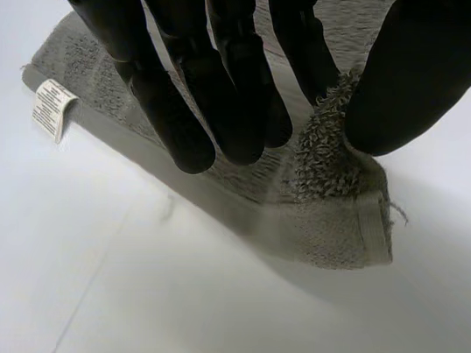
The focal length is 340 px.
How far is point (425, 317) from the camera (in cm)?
15.9
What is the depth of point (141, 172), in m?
0.237
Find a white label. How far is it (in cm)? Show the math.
Location: (52, 109)
Endpoints: (43, 128), (60, 85)
Span in pixels = √((60 - 43)² + (128 - 85)²) = 46 px
Actual span ≈ 4.0 cm
Depth = focal length · actual span / span in pixels = 340 · 4.0 / 46 = 29.6 cm
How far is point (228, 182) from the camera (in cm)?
21.1
